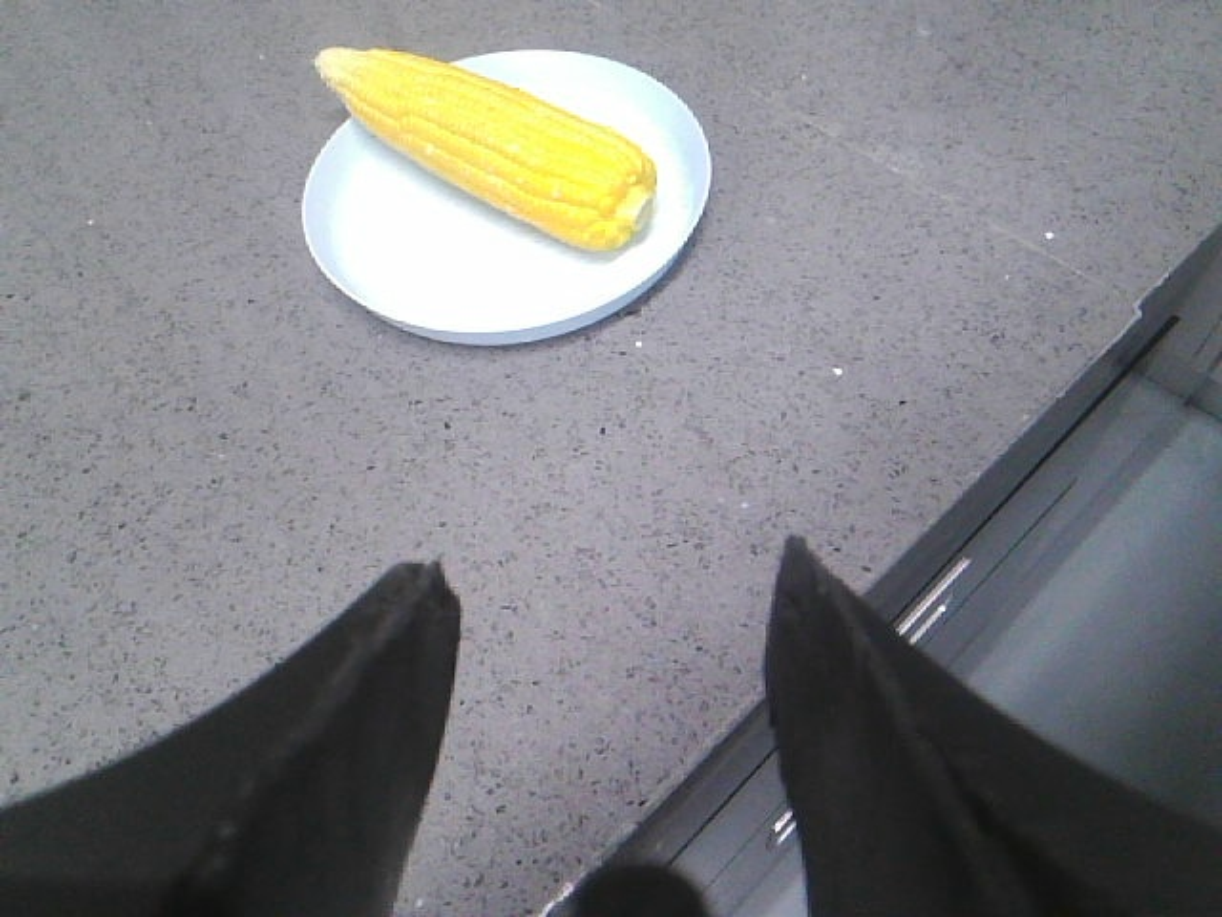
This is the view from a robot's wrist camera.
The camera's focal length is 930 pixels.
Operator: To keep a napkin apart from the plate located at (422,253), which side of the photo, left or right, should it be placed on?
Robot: Right.
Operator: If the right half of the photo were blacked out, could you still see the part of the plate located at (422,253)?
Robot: Yes.
